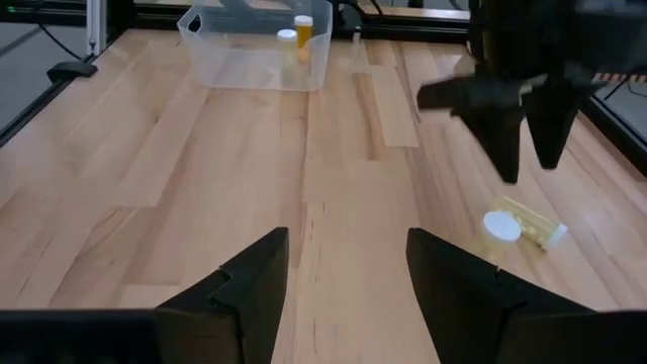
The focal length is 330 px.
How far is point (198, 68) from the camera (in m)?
0.447
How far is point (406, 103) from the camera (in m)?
0.453
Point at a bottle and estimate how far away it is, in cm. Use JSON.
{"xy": [542, 232], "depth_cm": 30.7}
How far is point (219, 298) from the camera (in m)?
0.061
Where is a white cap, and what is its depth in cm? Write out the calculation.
Location: (499, 225)
Edge pixels: (481, 227), (520, 227)
Span in pixels = 520 - 481 = 39 px
Physical span ~ 2.7 cm
Distance = focal length * physical span / span in pixels = 330 * 2.7 / 39 = 22.8 cm
